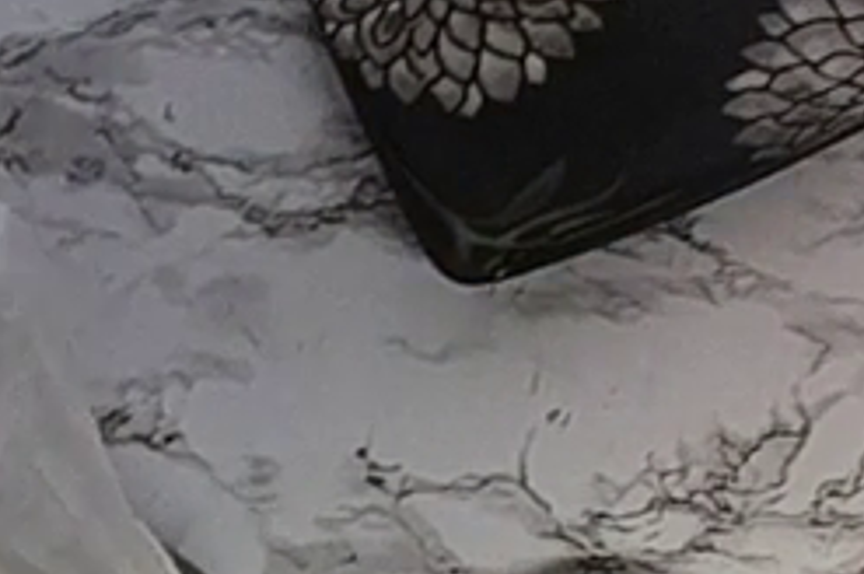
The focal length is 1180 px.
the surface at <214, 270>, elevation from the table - 0.0 cm.
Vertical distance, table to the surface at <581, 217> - 1.9 cm.
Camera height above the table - 38.1 cm.
